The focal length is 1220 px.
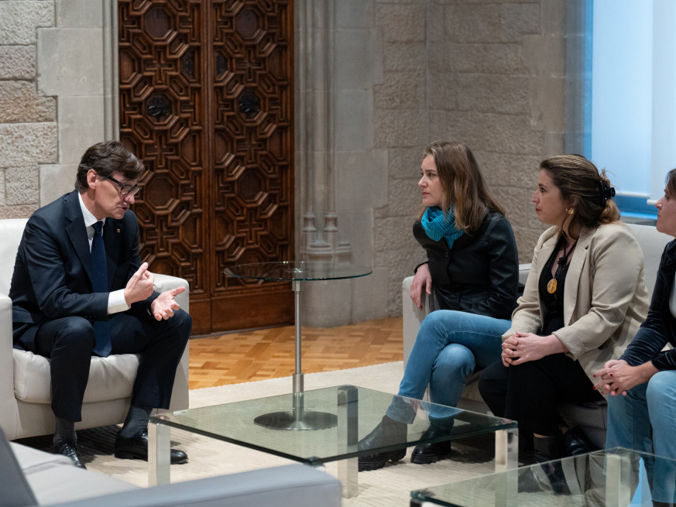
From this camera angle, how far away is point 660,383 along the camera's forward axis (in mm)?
3513

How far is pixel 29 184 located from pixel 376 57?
2.23m

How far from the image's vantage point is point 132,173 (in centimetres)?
438

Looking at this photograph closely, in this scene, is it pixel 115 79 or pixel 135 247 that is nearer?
pixel 135 247

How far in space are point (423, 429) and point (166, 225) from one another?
347cm

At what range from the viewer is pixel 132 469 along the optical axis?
427cm

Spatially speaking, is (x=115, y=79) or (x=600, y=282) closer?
(x=600, y=282)

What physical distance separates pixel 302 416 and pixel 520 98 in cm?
360

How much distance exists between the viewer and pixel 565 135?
21.5 ft

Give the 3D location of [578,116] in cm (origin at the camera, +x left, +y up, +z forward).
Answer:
(-130, 74, 657)

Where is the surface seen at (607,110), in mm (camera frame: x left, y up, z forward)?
(-1437, 764, 6462)

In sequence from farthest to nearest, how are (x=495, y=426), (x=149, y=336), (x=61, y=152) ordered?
(x=61, y=152) > (x=149, y=336) > (x=495, y=426)

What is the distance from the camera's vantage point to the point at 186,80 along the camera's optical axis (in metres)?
6.61

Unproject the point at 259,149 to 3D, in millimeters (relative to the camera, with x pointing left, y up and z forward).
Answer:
(450, 596, 6960)

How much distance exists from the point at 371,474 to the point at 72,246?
1.33 metres

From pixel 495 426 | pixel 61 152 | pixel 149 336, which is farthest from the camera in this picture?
pixel 61 152

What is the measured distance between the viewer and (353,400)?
153 inches

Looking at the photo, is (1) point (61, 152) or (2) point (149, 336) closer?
(2) point (149, 336)

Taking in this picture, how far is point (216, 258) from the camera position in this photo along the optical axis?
22.5 feet

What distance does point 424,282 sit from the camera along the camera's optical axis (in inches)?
182

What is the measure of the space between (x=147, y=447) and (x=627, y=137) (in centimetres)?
327

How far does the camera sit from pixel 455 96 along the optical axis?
7199mm

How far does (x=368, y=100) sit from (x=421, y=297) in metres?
2.72
